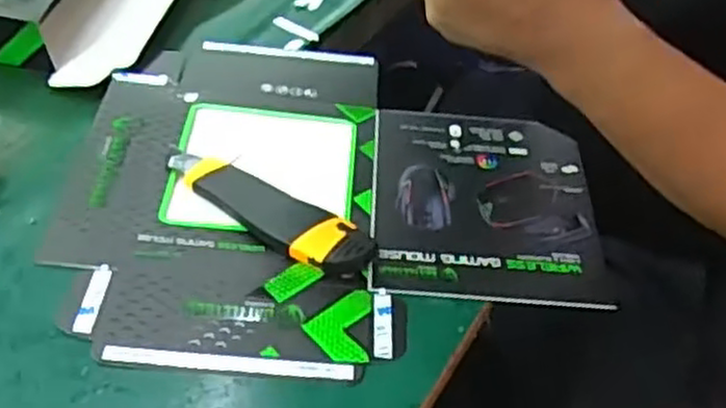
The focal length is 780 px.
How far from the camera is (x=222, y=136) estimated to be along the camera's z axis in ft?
1.89

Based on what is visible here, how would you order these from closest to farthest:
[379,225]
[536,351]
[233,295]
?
1. [233,295]
2. [379,225]
3. [536,351]

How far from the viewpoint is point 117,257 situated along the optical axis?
1.616 ft

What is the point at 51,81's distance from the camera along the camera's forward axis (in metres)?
0.62

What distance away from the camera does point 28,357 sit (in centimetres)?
43.9

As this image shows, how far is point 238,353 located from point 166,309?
5.3cm

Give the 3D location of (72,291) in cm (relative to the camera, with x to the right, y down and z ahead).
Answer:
(-17.6, 5.3, 47.1)

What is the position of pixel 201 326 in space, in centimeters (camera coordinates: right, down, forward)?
(-9.6, 7.3, 46.2)

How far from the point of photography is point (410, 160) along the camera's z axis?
57.5cm

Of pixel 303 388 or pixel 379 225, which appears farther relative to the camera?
pixel 379 225

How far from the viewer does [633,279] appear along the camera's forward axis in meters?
0.68

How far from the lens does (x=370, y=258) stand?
50.5 centimetres

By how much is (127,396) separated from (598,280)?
1.394ft

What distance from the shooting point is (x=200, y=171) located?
0.54 metres

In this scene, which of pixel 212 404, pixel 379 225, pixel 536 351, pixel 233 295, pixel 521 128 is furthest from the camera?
pixel 536 351

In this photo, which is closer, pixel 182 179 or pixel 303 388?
pixel 303 388

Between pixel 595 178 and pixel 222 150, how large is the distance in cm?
32.9

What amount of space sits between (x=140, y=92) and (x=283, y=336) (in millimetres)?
252

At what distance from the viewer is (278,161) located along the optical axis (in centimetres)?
56.1

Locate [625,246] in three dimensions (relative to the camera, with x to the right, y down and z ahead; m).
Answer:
(0.229, 0.037, 0.677)

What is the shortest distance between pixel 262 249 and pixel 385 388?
0.12m

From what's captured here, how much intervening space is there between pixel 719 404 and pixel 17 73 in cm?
65.0

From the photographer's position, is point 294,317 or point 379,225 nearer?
point 294,317
